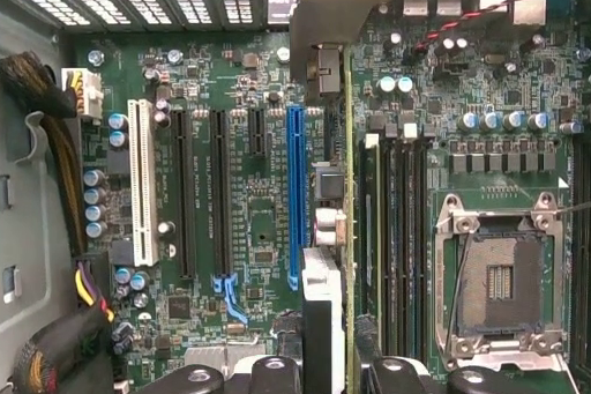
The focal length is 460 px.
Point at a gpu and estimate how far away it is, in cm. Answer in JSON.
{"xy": [322, 356], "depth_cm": 12.1}
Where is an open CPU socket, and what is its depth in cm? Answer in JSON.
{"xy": [501, 280], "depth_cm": 26.1}
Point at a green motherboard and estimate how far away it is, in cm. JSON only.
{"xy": [254, 259], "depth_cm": 25.3}
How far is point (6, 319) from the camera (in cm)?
18.6
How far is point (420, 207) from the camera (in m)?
0.254
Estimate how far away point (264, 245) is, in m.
0.253
